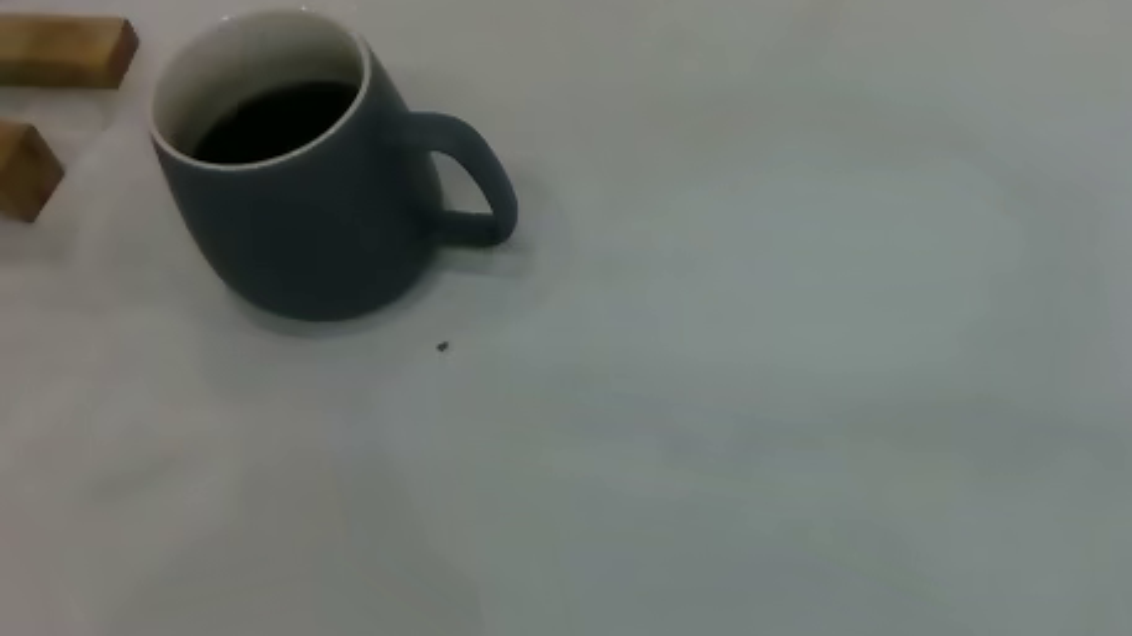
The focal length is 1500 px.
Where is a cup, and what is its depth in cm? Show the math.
Location: (310, 199)
Endpoints: (189, 226), (406, 108)
Apparent span = √((406 - 189)² + (226 - 108)²) = 247 px
Real span ≈ 9.3 cm
Distance = focal length × real span / apparent span = 1500 × 9.3 / 247 = 56.5 cm
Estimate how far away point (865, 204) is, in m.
0.624
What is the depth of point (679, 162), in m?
0.639
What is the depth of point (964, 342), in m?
0.587
